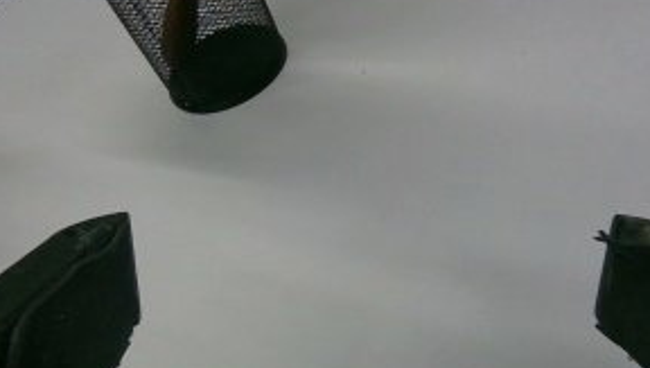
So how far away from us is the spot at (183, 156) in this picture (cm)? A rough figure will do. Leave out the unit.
28
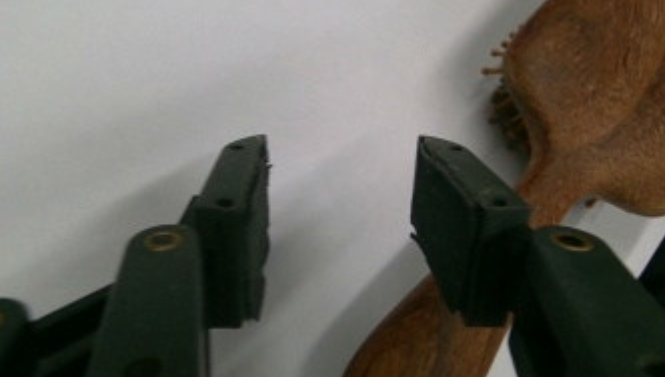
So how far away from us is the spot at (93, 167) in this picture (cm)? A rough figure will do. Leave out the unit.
11
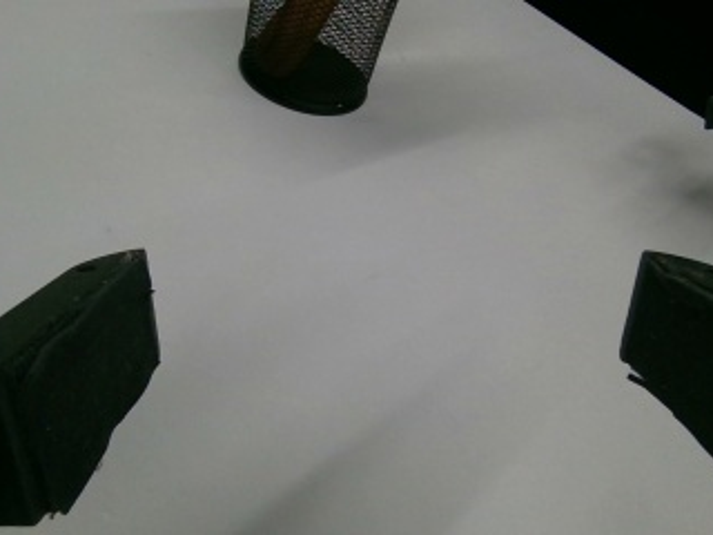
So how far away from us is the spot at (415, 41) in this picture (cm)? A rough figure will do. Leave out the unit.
40
